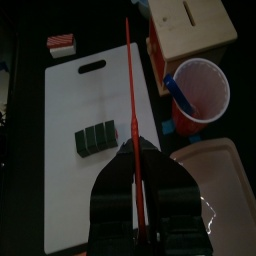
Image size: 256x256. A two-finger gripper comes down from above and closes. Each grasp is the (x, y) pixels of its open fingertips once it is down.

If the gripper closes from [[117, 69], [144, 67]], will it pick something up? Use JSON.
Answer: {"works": true}

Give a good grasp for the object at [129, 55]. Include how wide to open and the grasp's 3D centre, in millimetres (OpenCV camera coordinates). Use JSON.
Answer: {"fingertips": [[121, 64], [139, 61]], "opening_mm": 25, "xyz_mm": [2, -66, 212]}

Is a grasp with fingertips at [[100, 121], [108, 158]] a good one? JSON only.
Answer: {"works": true}

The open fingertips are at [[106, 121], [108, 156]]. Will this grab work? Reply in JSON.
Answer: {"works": true}

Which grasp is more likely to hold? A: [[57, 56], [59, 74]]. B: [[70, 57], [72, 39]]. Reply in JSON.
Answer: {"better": "B", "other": "finger_hits_object"}

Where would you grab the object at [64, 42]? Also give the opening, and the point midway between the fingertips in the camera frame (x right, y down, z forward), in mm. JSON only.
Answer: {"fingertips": [[49, 54], [78, 44]], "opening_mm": 89, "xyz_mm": [-192, -176, 461]}

